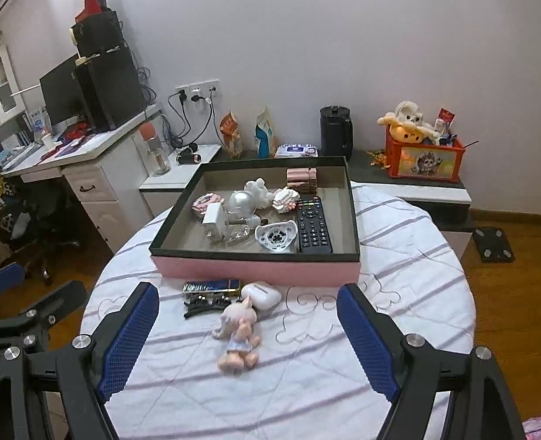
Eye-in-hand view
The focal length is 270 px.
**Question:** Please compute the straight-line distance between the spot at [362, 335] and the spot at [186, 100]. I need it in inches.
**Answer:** Roughly 54.8 in in a straight line.

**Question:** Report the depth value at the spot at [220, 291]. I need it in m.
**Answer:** That's 0.338 m.

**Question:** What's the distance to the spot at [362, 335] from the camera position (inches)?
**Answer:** The depth is 3.6 in.

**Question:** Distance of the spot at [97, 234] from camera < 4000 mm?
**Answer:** yes

